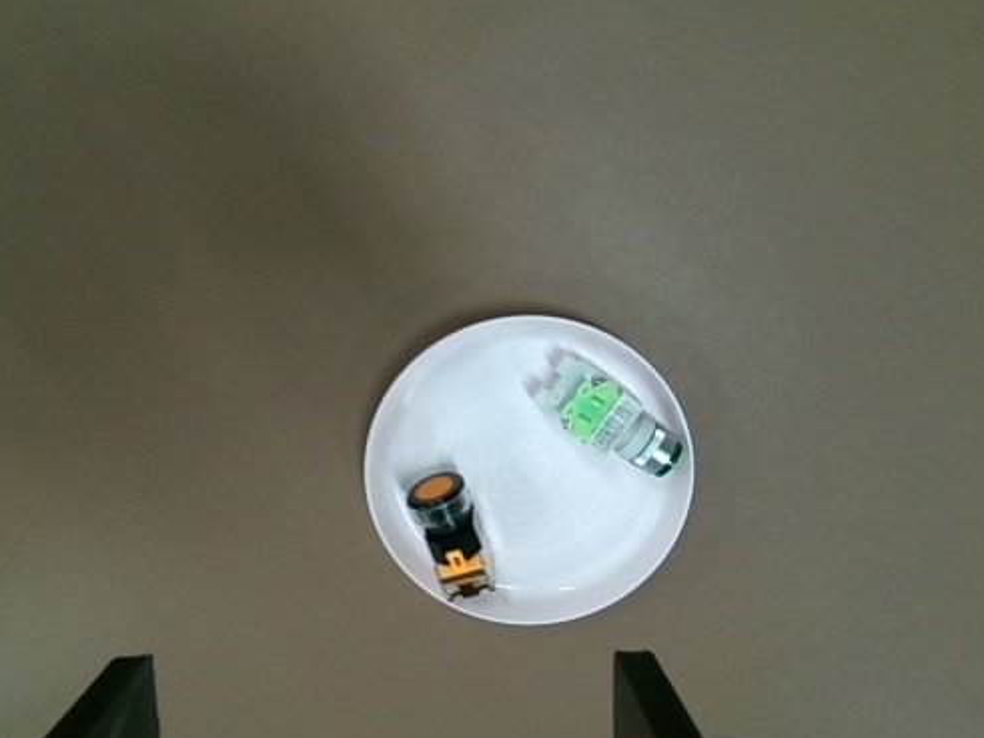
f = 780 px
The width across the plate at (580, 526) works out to 18.4 cm.
